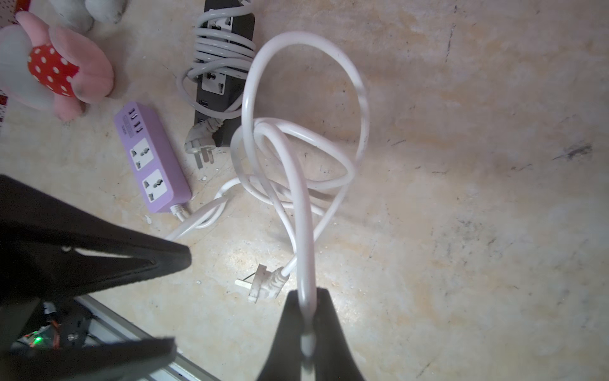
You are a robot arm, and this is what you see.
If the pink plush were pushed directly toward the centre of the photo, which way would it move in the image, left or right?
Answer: right
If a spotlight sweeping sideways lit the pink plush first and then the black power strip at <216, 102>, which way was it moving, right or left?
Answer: right
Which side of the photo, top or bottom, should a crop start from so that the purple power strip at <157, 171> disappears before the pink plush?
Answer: bottom
